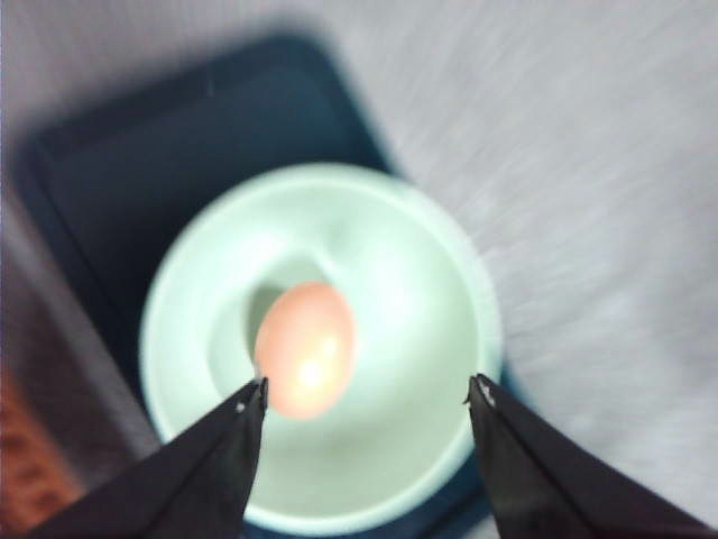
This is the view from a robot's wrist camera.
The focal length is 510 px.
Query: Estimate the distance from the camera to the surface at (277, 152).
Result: The range from the camera to the surface at (277, 152) is 26.3 centimeters.
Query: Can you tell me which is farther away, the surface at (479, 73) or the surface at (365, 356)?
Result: Of the surface at (479, 73) and the surface at (365, 356), the more distant from the viewpoint is the surface at (479, 73).
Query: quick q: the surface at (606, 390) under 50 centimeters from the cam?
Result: Yes
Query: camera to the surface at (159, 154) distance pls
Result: In this image, the depth of the surface at (159, 154) is roughly 24.7 centimeters.
